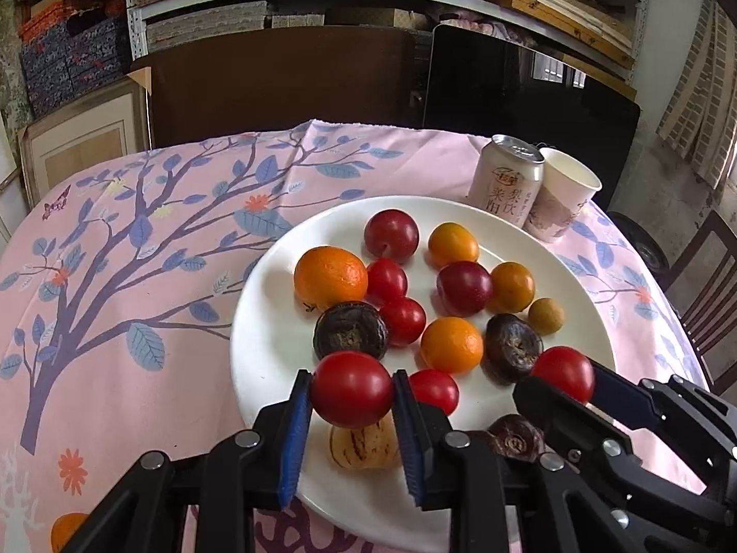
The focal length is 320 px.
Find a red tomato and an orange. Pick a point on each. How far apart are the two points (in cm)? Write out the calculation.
Red tomato: at (350, 391), depth ≈ 10.2 cm
Orange: at (451, 340), depth ≈ 16.6 cm
Gap across the image ≈ 5.5 cm
Depth gap = 16.6 - 10.2 = 6.4 cm
Distance = √(gap across the image² + depth gap²) = √(5.5² + 6.4²) = 8.4 cm
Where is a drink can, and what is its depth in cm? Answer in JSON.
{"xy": [508, 177], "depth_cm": 23.3}
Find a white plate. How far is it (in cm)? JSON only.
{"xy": [270, 345], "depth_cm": 17.9}
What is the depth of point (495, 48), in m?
1.543
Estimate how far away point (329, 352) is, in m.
0.169
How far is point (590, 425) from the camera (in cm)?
7.6
